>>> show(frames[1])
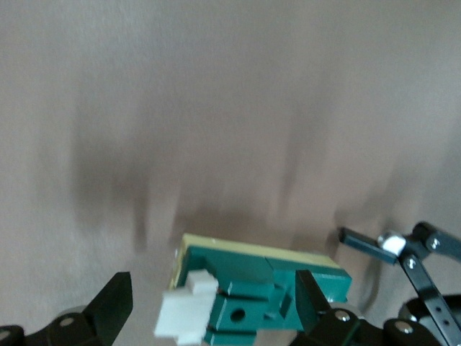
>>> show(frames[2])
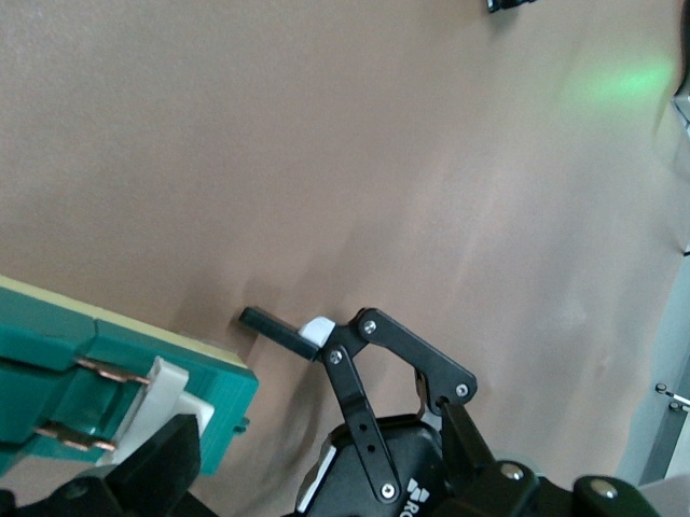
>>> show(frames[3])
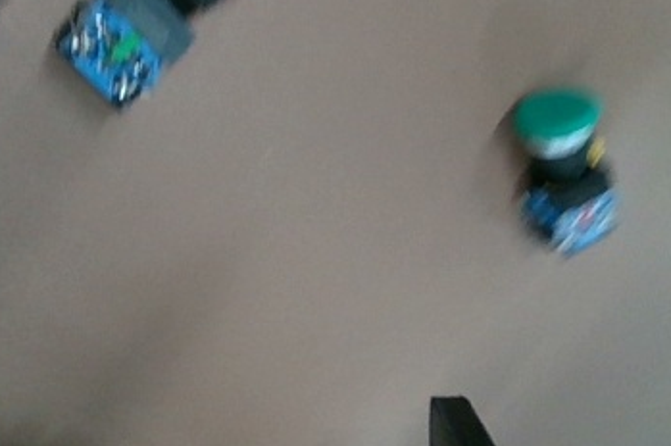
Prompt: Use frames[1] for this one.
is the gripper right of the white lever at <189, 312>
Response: Yep.

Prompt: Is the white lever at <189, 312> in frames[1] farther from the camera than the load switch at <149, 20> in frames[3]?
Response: Nope.

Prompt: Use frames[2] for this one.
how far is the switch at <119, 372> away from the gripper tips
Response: 7 cm.

